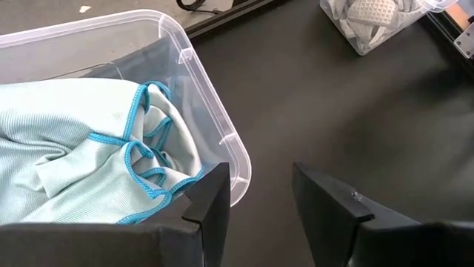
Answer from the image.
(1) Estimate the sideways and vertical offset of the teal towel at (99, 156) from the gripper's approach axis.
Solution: It's 5.3 in left and 1.4 in down in the gripper's frame.
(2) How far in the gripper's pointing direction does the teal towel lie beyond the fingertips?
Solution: Roughly 3.8 in.
